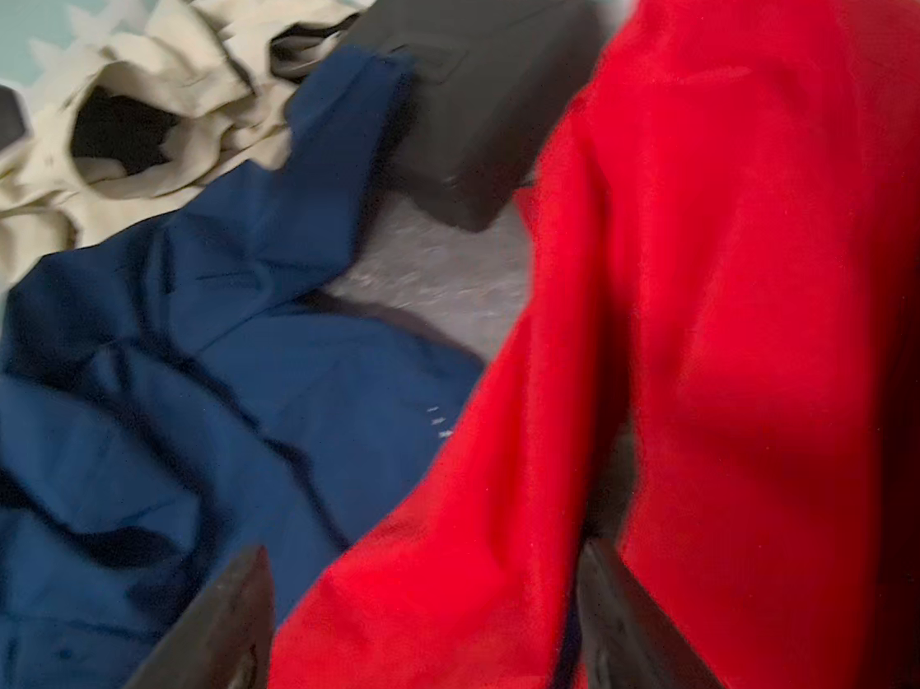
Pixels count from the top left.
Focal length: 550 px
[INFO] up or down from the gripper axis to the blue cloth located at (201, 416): down
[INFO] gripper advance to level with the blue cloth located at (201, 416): 22.8 cm
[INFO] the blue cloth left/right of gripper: left
